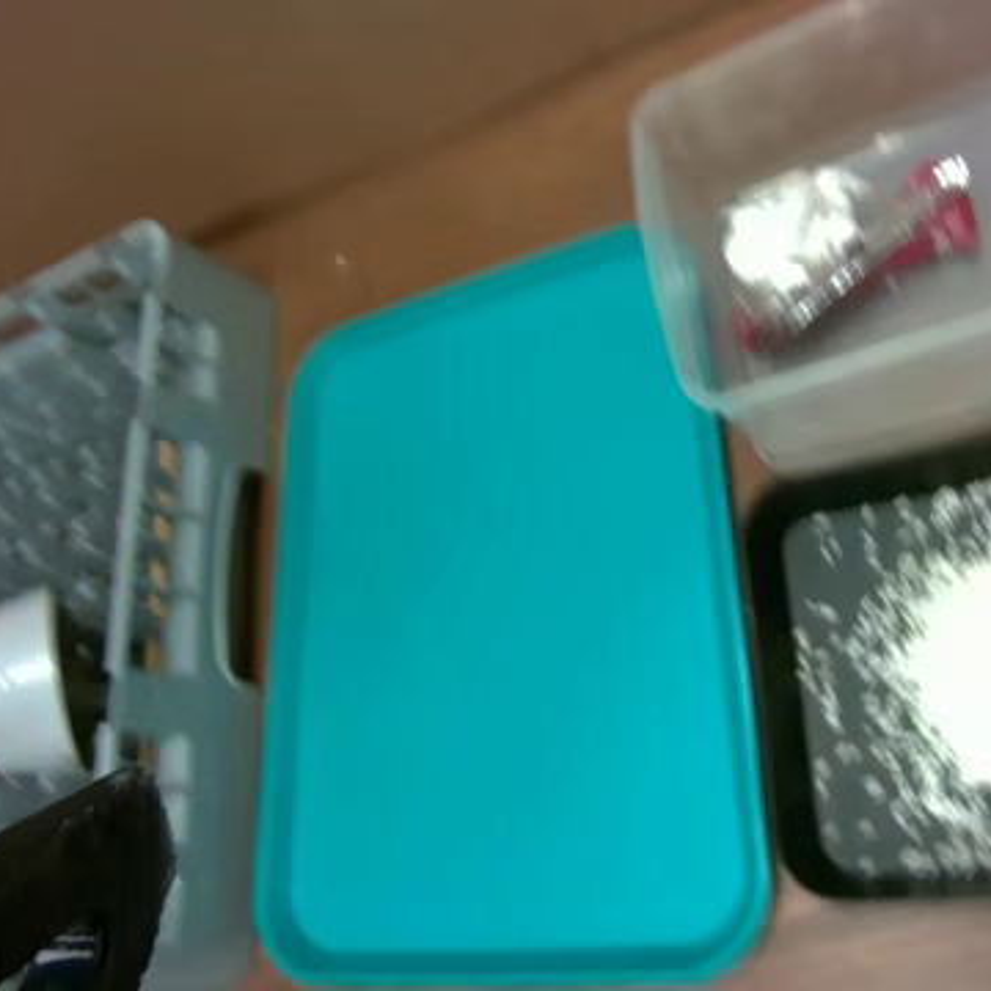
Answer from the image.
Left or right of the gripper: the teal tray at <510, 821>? My answer: left.
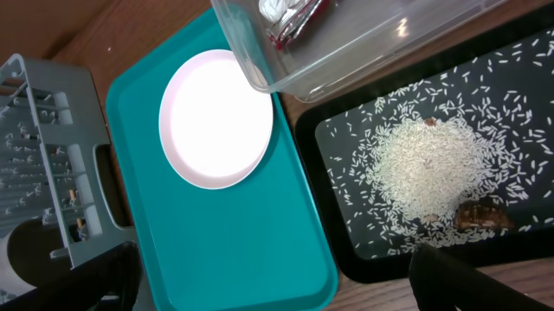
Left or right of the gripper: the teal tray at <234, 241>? My answer: left.
